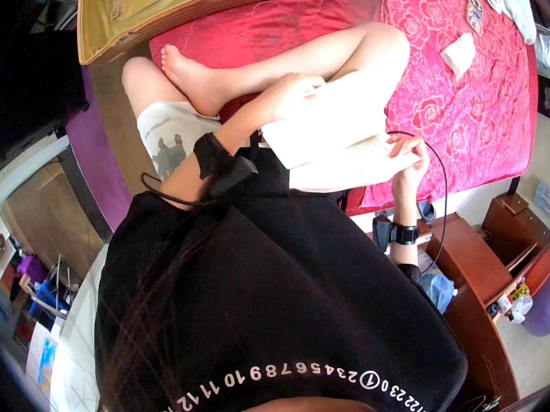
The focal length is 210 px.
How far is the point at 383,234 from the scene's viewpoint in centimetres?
34.9

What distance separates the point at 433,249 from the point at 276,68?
1.269 m

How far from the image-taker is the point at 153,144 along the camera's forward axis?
385 mm

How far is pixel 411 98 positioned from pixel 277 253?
456 mm

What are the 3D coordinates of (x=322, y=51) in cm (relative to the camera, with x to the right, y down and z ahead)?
(9.0, -30.9, 33.3)

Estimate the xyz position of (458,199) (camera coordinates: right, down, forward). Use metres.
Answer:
(1.359, -0.034, 1.130)

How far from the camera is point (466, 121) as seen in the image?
0.369 m

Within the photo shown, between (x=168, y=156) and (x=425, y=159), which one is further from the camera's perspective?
(x=168, y=156)

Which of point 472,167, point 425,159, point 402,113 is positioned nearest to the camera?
point 425,159

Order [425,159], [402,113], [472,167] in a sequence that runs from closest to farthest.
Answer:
[425,159] < [402,113] < [472,167]

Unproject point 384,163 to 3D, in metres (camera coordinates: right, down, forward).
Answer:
(0.178, -0.068, 0.305)

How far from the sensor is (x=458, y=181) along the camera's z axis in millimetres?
470

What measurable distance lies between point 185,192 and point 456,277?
1.295 meters

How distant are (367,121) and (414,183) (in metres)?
0.166

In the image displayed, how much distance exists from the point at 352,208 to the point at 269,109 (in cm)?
45.6

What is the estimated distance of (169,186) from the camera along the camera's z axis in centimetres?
28.8

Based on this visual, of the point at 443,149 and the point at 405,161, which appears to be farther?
the point at 443,149

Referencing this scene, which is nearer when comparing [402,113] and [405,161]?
[405,161]

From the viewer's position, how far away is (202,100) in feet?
1.297

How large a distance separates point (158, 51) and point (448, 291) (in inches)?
57.58

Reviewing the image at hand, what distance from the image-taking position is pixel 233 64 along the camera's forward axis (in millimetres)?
403

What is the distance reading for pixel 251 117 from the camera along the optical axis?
0.271 metres

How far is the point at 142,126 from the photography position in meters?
0.374
